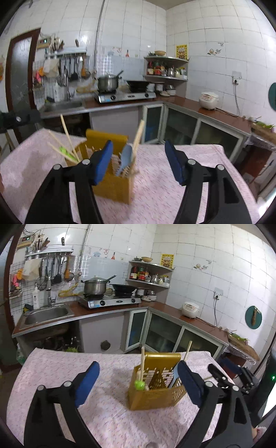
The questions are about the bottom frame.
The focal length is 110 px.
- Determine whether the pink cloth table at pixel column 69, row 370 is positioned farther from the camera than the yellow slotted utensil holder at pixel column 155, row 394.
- yes
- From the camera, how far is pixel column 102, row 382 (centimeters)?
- 32.3cm
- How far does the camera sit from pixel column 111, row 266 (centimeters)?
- 130.5cm
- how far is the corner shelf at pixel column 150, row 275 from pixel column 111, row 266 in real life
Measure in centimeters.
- 66.3cm
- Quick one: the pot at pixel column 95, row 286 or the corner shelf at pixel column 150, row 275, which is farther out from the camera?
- the corner shelf
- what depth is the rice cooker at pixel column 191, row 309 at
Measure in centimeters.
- 122.8cm
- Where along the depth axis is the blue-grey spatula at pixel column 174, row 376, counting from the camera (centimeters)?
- 28.6cm
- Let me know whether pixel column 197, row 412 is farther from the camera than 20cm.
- yes
